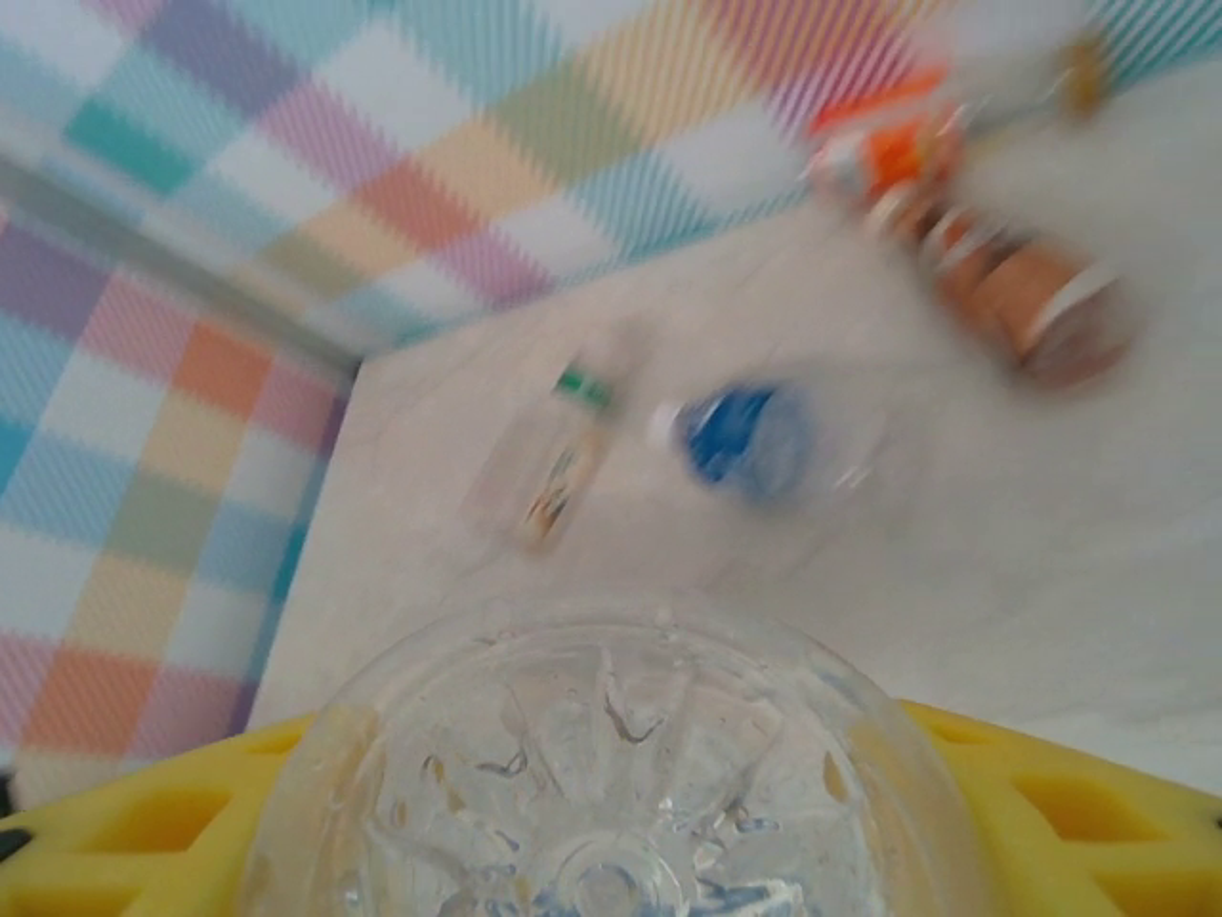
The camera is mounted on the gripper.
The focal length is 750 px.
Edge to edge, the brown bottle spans 5.2 centimeters.
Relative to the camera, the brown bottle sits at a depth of 32.4 centimeters.
